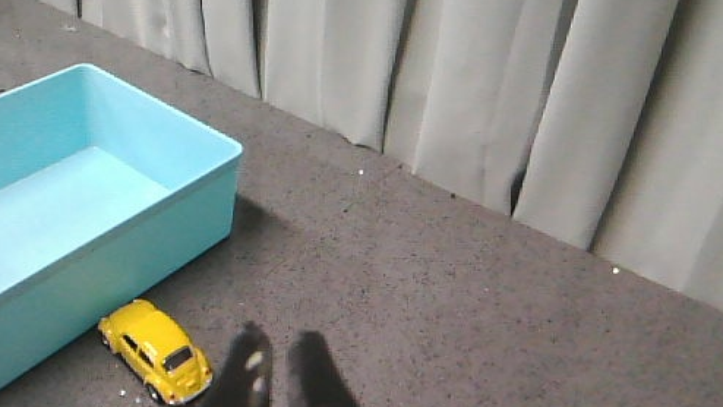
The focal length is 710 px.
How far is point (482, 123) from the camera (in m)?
0.697
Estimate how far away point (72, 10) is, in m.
1.103
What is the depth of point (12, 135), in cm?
72.7
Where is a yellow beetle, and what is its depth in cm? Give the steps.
Location: (173, 368)
Opposite edges: (134, 371), (182, 329)
Size in the image = sqrt((182 - 134)**2 + (371 - 329)**2) = 64 px
True size ~ 4.7 cm
Distance = focal length * true size / size in the image = 710 * 4.7 / 64 = 52.1 cm
